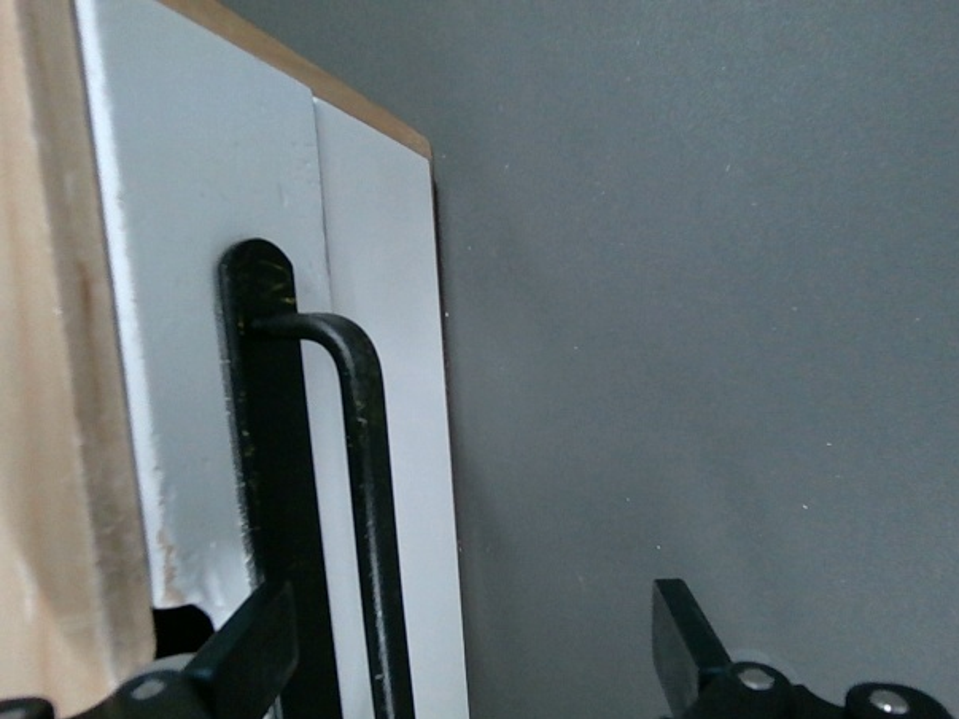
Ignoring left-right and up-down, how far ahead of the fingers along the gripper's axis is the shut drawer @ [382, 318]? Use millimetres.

90

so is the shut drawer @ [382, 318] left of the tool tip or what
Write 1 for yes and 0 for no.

1

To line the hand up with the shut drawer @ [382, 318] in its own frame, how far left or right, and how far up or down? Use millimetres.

left 42 and up 83

